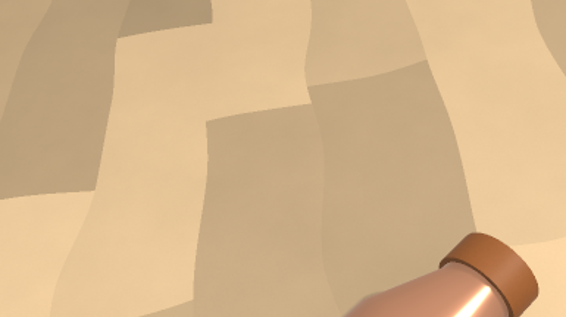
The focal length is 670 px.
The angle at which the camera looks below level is 46 deg.
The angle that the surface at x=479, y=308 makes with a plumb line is 50 deg.
